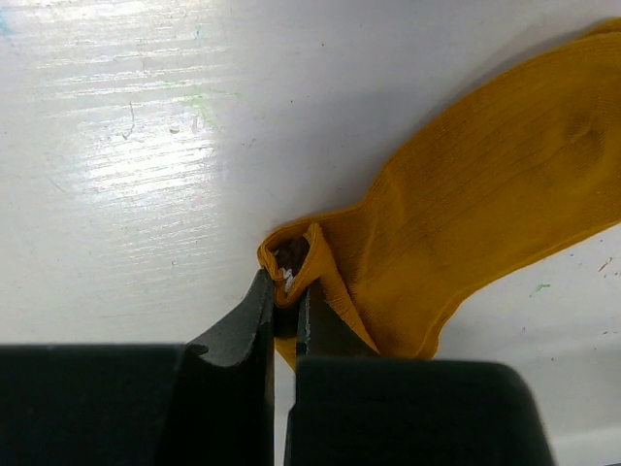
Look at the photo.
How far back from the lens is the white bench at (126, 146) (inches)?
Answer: 5.0 in.
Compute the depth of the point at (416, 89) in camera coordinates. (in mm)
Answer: 126 mm.
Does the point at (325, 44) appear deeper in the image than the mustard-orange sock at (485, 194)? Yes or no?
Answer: No.
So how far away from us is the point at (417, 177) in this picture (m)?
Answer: 0.144 m.
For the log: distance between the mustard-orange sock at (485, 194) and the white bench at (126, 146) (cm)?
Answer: 13.4 cm.
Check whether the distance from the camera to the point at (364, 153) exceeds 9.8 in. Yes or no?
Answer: No.
